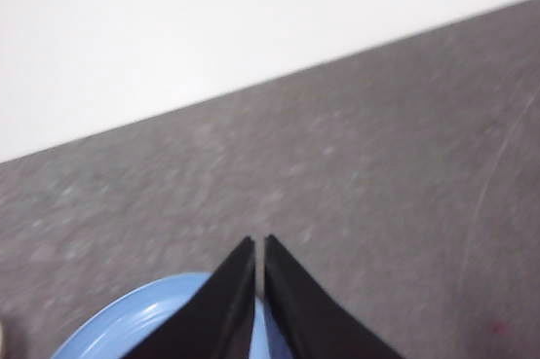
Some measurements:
> Which way, right or left, should the blue plate at (134, 333) be shifted to be centred horizontally in the image?
Right.
> In the image, which vertical direction moves the gripper toward the blue plate at (134, 333)?
Down.
